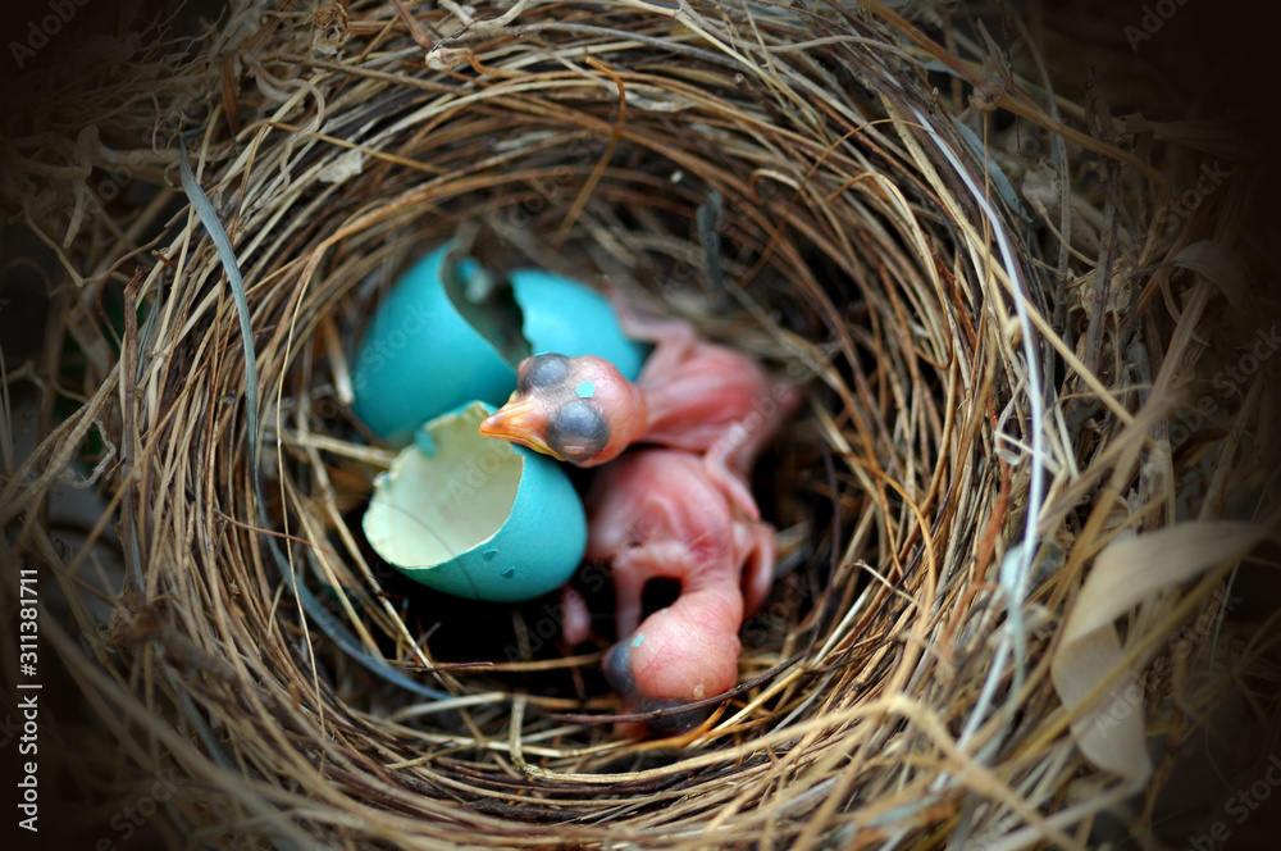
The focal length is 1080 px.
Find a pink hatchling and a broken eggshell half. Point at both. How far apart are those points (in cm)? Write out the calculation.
Pink hatchling: pixel (650, 406), depth ≈ 11.2 cm
Broken eggshell half: pixel (472, 338), depth ≈ 10.8 cm
Gap in the image plane ≈ 1.9 cm
Depth gap = 11.2 - 10.8 = 0.4 cm
Straight-line distance = √(gap in the image plane² + depth gap²) = √(1.9² + 0.4²) = 1.9 cm
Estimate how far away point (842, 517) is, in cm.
11.8
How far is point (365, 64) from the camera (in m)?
0.107
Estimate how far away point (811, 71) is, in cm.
10.7
